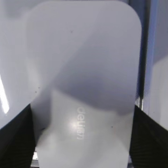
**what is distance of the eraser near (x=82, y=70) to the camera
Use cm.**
9.1 centimeters.

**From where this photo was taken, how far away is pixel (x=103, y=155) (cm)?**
11.1 centimeters.

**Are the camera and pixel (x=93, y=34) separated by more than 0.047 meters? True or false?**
True.

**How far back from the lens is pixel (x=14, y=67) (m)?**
0.140 meters.

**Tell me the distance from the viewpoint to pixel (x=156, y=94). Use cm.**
14.2 centimeters.

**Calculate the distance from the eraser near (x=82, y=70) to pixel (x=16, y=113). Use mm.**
98 millimeters.

